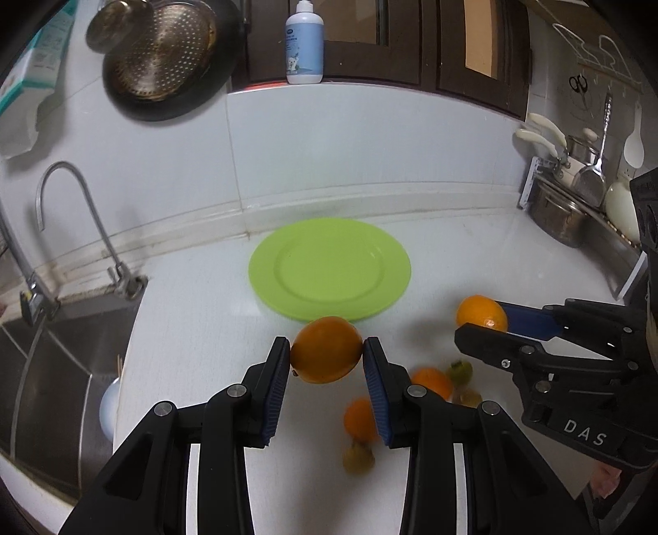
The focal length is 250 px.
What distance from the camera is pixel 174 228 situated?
379 millimetres

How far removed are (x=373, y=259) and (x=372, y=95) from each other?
0.271 meters

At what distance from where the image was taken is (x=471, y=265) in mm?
356

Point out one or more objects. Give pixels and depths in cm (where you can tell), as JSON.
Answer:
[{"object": "steel pot", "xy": [559, 214]}, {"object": "strainer", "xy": [165, 54]}, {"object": "bottle", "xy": [304, 41]}, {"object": "green plate", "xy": [329, 270], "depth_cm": 34.3}]

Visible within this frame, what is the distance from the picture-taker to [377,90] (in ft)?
1.050

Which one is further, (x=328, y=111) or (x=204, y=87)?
(x=328, y=111)

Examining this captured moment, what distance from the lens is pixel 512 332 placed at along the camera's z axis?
122 mm

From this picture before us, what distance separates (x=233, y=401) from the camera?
0.229ft

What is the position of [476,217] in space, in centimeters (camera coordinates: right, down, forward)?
(33.9, -13.9, 48.3)

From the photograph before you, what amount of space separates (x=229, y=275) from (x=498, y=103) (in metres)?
0.726

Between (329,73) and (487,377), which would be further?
(329,73)

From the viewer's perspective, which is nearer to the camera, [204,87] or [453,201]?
[204,87]

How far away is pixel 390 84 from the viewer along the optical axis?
364mm

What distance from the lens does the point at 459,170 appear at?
0.455 m

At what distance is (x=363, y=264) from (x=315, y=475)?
0.270 m

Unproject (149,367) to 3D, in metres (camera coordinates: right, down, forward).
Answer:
(-0.205, 0.103, 0.230)

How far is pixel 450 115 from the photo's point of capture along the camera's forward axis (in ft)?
1.202

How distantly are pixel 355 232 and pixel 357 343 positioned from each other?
30.0 cm
